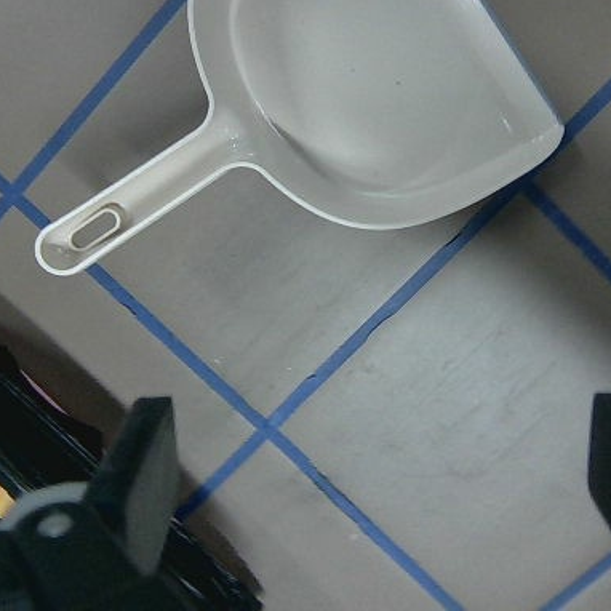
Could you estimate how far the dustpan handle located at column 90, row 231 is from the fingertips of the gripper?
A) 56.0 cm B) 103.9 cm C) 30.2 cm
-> C)
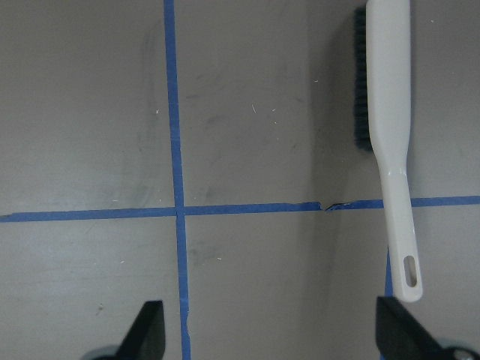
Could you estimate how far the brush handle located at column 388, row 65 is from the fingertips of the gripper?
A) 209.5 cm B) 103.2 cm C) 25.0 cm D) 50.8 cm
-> C)
